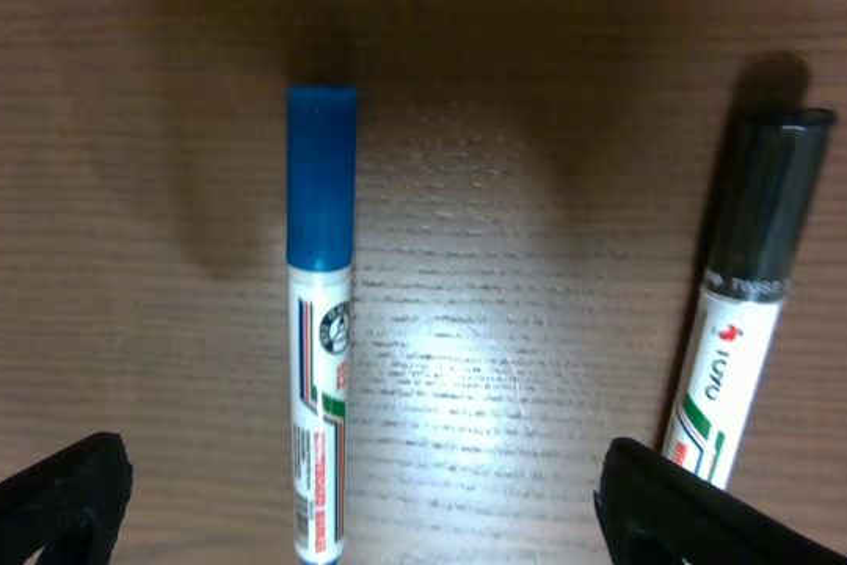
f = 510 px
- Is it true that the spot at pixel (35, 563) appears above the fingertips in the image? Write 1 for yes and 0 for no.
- 0.
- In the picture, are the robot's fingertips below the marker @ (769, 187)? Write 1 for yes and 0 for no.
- 1.
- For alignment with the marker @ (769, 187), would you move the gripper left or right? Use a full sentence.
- To line up with the marker @ (769, 187), the gripper must shift right.
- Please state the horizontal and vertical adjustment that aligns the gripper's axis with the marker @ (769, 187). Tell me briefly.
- It's 8.4 centimeters to the right and 4.5 centimeters up.
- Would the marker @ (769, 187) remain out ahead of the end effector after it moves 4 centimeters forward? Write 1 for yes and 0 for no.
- 0
